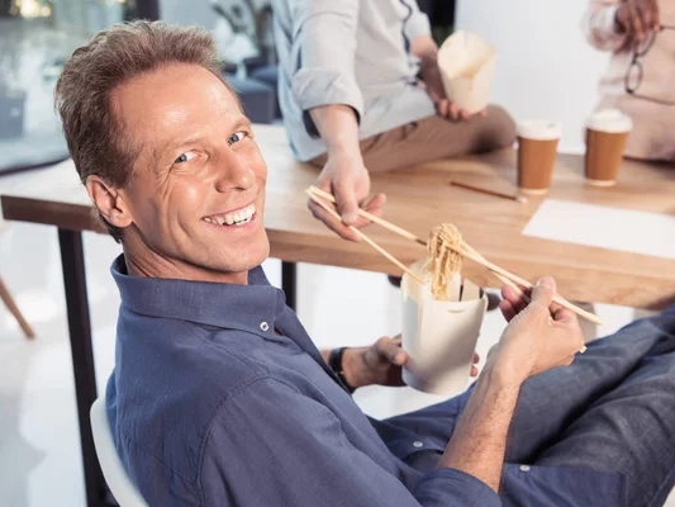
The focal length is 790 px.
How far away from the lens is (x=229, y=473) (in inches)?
34.0

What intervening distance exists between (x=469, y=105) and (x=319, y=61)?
457mm

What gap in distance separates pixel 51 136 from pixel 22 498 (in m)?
3.45

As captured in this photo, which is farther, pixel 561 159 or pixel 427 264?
pixel 561 159

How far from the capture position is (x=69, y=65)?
1060 mm

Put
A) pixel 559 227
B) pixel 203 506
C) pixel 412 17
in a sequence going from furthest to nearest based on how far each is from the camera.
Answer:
pixel 412 17
pixel 559 227
pixel 203 506

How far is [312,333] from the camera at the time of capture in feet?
9.49

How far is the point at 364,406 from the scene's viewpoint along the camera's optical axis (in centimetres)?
247

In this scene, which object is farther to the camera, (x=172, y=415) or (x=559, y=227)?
(x=559, y=227)

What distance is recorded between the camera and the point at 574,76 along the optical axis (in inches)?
183

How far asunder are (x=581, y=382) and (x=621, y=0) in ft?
3.37

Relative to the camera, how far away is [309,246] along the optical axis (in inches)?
60.8

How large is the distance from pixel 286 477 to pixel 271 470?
0.02 metres

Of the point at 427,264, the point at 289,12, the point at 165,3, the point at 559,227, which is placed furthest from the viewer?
the point at 165,3

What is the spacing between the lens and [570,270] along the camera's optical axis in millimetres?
1379

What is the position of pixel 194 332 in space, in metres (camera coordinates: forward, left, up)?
(1.01, 0.18, -0.10)

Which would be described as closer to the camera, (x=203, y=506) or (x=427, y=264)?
(x=203, y=506)

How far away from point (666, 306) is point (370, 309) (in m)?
1.78

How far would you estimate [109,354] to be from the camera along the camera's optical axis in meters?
2.73

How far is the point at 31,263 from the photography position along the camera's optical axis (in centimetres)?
353

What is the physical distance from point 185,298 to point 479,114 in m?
1.19

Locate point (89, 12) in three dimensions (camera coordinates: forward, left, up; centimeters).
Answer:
(503, 158, 154)

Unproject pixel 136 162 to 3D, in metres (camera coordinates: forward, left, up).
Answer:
(1.05, 0.27, 0.12)
